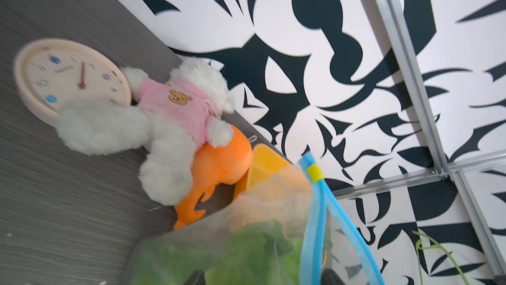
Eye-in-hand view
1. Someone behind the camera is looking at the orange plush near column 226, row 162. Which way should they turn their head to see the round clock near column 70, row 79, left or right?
Left
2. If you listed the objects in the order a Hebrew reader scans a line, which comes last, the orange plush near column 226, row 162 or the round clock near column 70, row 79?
The round clock
